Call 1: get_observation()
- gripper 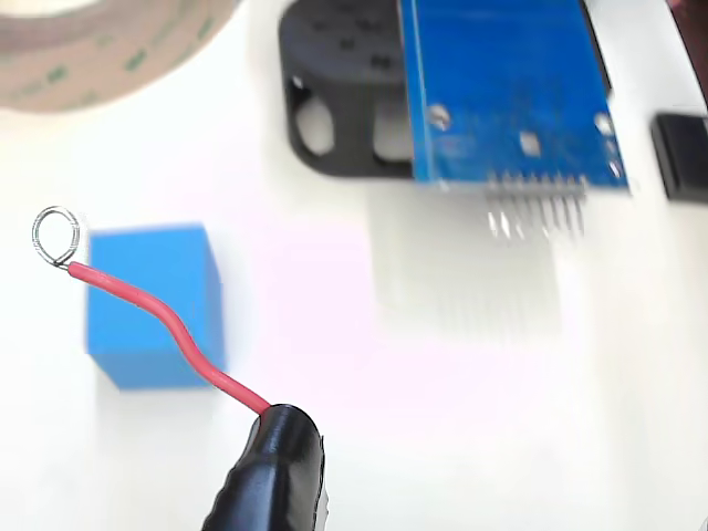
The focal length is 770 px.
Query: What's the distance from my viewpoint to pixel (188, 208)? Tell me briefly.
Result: From the lens, pixel (188, 208) is about 35.6cm away.
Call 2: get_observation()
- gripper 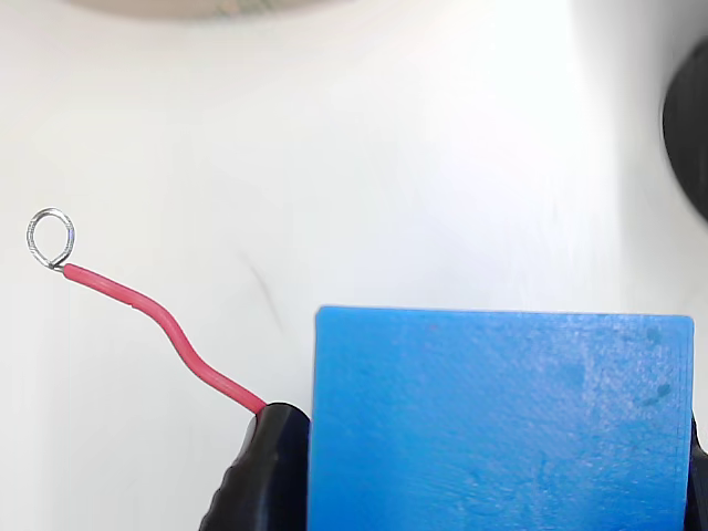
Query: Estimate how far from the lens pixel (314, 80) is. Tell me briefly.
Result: The picture puts pixel (314, 80) at a depth of 18.2cm.
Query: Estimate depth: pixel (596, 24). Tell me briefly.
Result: The depth of pixel (596, 24) is 18.6cm.
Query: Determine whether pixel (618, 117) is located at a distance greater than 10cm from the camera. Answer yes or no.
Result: yes
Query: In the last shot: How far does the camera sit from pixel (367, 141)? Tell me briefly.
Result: The range from the camera to pixel (367, 141) is 17.9cm.
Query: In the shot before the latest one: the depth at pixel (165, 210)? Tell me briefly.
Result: The camera sees pixel (165, 210) at a depth of 35.5cm.
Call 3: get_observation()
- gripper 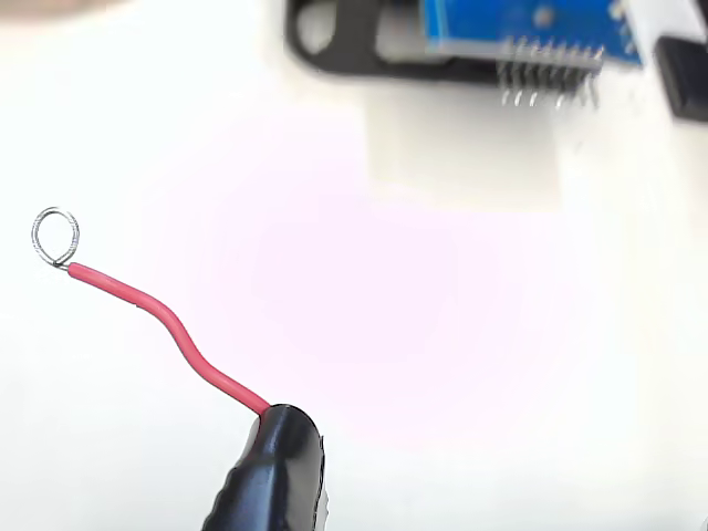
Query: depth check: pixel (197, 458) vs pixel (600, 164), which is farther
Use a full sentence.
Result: As for pixel (197, 458) and pixel (600, 164), the farther away is pixel (600, 164).
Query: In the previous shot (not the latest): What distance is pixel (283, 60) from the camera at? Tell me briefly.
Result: The camera is separated from pixel (283, 60) by 18.3cm.
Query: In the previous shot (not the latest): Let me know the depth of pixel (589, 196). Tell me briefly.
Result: Pixel (589, 196) is at a depth of 17.6cm.
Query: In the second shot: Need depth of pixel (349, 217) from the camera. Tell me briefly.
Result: The distance between the lens and pixel (349, 217) is 17.5cm.
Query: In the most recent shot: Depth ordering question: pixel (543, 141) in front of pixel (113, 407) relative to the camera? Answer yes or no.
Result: no
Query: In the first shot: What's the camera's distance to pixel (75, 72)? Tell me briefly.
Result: The distance between the lens and pixel (75, 72) is 39.7cm.
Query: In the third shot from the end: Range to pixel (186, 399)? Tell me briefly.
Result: The camera's distance to pixel (186, 399) comes out to 31.6cm.
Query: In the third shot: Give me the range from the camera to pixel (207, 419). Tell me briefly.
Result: Looking through the camera, pixel (207, 419) is about 26.5cm away.
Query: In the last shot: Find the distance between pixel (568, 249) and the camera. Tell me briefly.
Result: The distance from the camera to pixel (568, 249) is 31.3cm.
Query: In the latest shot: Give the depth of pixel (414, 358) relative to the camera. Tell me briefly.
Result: Pixel (414, 358) sits 28.4cm from the camera.
